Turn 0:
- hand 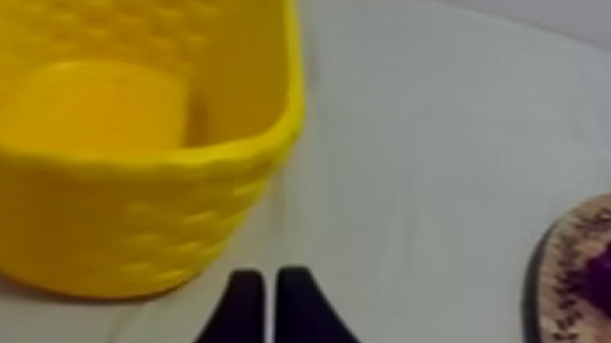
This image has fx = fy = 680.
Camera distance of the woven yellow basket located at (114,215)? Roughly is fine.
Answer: approx. 279 millimeters
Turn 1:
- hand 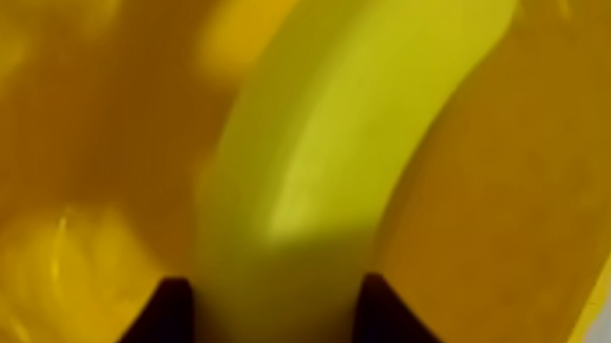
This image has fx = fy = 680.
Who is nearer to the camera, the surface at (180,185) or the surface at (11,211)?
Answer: the surface at (11,211)
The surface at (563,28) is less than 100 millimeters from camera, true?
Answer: nope
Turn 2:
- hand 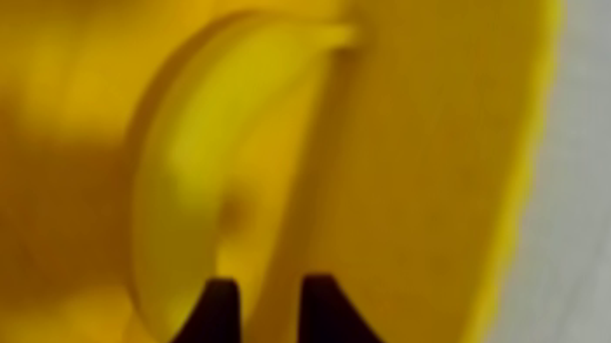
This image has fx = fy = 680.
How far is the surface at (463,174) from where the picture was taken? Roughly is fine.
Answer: approx. 195 millimeters
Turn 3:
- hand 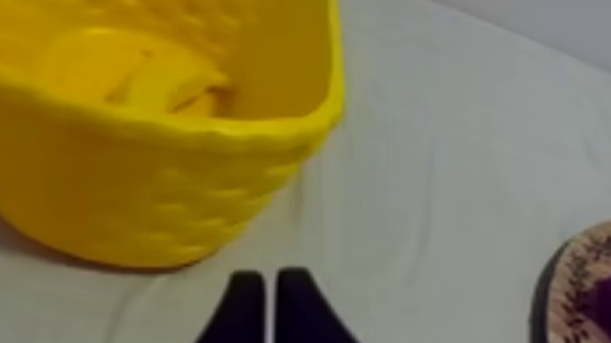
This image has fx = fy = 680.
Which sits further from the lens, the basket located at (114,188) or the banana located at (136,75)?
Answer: the banana
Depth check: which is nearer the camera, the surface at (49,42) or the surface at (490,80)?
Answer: the surface at (49,42)
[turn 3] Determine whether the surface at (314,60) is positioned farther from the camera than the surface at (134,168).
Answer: yep
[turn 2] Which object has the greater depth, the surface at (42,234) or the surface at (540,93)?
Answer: the surface at (42,234)
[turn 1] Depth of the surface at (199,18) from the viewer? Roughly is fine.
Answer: approx. 247 millimeters
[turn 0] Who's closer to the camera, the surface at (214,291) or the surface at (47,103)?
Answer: the surface at (214,291)
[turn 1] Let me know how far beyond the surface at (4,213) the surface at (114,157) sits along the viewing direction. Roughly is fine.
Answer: approx. 33 millimeters
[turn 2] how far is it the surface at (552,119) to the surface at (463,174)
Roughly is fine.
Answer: approx. 131 millimeters
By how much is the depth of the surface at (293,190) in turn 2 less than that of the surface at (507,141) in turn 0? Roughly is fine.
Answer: 269 millimeters
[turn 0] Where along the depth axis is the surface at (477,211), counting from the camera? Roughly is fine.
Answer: approx. 471 millimeters
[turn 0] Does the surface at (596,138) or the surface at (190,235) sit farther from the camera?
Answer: the surface at (596,138)
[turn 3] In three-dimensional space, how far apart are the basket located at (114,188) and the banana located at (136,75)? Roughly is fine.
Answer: approx. 168 millimeters
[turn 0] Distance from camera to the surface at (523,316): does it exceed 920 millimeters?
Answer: nope
